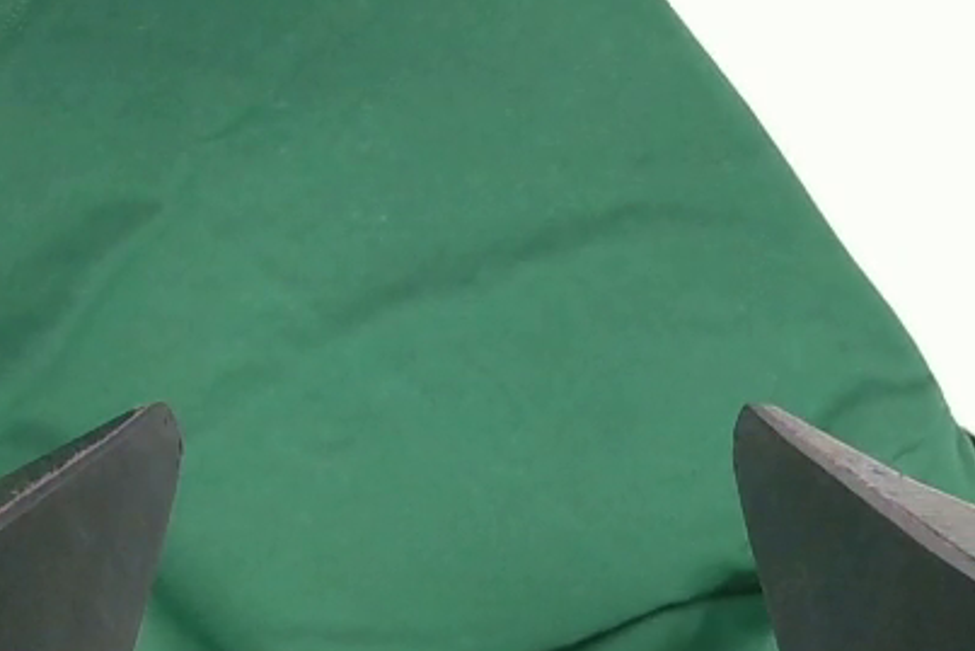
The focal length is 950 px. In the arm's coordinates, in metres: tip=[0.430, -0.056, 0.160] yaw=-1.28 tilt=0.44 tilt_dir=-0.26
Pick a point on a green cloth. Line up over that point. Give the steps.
Green cloth: pixel (293, 119)
Spot straight below the gripper: (340, 139)
Error right in the image ≈ -0.013 m
Error up in the image ≈ 0.007 m
Image right, in the arm's axes = (cos(yaw), sin(yaw)) = (cos(-1.28), sin(-1.28)) = (0.287, -0.958)
Image up, in the arm's axes = (-sin(yaw), cos(yaw)) = (0.958, 0.287)
Move = error right * image right + error up * image up = -0.013 * (0.287, -0.958) + 0.007 * (0.958, 0.287) = (0.003, 0.014) m
Goal = tip + move = (0.430, -0.056) + (0.003, 0.014) = (0.433, -0.042) m
Length of the move = sqrt(0.003^2 + 0.014^2) = 0.014 m
Lined up to begin with (within 0.02 m)? 0.014 < 0.02, so yes
